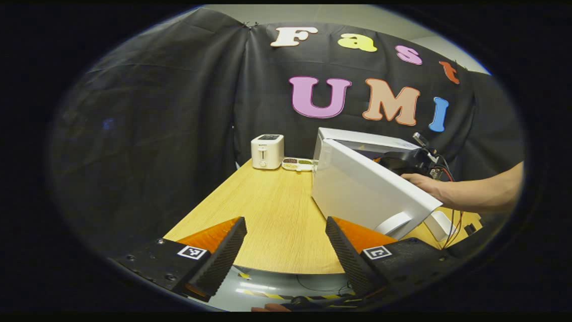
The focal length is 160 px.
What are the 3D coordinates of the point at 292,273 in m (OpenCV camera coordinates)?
(0.012, 0.249, 0.241)

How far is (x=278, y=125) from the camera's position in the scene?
32.87 inches

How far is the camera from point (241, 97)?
769mm

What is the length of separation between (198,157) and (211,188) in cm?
24.9

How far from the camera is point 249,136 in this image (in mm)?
882

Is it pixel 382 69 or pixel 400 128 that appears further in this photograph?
pixel 400 128

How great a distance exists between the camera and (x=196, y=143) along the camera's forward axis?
2.082 feet

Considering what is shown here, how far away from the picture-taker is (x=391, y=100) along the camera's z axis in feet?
2.130

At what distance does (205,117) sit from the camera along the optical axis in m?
0.630

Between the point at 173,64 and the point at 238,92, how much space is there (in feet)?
1.355

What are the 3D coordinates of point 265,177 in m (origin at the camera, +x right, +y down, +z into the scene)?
(-0.085, 0.077, 0.648)

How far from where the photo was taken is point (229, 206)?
433mm

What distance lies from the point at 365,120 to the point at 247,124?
63.0 centimetres

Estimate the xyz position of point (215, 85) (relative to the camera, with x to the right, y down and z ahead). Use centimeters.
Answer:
(-32.3, -39.4, 60.9)

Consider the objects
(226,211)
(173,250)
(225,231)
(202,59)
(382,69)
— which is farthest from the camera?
(382,69)

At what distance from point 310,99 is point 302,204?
22.46 inches

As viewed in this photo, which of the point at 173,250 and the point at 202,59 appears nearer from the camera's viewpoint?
the point at 173,250

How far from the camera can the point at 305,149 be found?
874mm

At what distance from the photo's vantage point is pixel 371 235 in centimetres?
9.6

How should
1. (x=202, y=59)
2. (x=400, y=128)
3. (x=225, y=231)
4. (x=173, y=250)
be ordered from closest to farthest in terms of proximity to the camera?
1. (x=173, y=250)
2. (x=225, y=231)
3. (x=202, y=59)
4. (x=400, y=128)

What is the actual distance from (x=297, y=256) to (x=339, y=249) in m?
0.243

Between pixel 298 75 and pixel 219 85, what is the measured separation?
39.1cm

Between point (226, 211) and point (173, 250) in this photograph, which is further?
point (226, 211)
